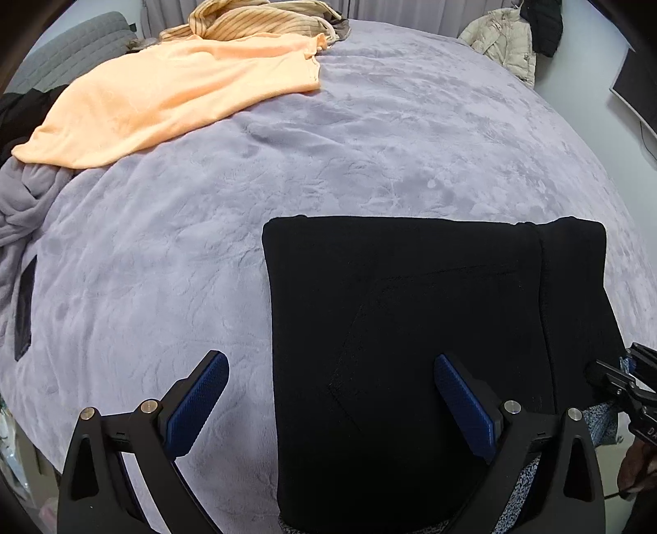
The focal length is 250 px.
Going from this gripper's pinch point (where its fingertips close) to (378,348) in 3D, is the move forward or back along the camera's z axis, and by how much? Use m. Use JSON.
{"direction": "back", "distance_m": 0.024}

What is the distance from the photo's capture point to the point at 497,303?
116 millimetres

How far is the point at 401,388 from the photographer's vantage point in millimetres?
99

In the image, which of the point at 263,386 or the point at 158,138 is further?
the point at 158,138

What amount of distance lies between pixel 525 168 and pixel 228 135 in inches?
15.97

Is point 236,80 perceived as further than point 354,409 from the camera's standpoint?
Yes

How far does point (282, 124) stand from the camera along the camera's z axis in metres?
0.26

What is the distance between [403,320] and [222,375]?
0.09 meters

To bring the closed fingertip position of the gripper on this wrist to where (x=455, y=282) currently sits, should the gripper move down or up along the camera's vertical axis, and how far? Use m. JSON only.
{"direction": "up", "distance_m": 0.034}

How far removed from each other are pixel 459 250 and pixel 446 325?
4.3 cm

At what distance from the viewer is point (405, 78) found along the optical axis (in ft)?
1.10

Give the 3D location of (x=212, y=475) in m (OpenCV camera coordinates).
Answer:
(-0.077, 0.127, 0.115)

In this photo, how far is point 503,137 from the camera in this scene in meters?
0.28

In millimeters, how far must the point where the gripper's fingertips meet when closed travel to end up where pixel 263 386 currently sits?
54

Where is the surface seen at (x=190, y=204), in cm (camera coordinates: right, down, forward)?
(-13.5, -7.3, 21.0)

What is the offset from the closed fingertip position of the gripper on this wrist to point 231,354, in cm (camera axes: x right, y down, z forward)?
(-6.4, 1.4, 2.2)

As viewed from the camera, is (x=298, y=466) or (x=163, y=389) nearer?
(x=298, y=466)

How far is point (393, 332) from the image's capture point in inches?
4.34

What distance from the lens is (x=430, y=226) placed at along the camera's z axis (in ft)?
0.44

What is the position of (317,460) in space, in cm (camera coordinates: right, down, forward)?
(-0.5, 7.6, 8.8)

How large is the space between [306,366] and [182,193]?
0.722 ft

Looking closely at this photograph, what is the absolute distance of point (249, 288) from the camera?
0.565ft

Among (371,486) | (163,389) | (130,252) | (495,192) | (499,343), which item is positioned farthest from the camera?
(495,192)

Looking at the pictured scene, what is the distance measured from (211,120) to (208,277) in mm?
247

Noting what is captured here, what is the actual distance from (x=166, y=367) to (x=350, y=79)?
0.45m

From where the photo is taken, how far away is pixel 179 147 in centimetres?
25.0

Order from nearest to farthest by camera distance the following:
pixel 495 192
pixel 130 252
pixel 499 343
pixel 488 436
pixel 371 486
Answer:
pixel 488 436, pixel 371 486, pixel 499 343, pixel 130 252, pixel 495 192
